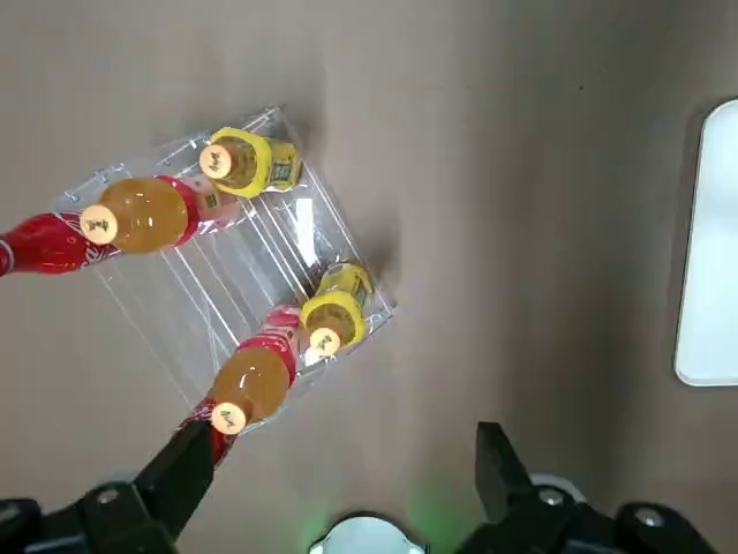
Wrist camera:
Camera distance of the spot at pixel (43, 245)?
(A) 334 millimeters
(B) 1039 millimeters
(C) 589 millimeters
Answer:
A
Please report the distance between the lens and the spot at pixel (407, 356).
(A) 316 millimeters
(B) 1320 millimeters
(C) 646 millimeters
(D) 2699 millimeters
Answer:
C
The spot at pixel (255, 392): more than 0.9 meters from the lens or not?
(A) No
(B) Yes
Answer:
A
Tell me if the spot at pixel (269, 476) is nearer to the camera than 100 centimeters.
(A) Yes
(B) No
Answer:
A
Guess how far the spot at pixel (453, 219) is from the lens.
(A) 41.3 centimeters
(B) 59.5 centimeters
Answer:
B
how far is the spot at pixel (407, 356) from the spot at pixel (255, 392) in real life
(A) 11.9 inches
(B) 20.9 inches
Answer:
A
